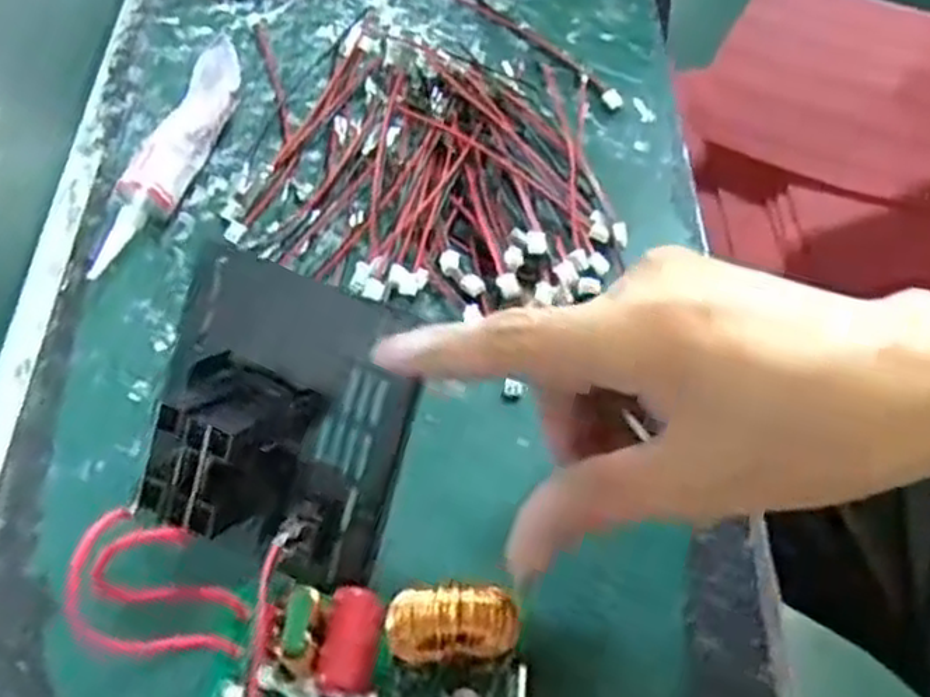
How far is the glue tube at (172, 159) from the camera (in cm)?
41.3
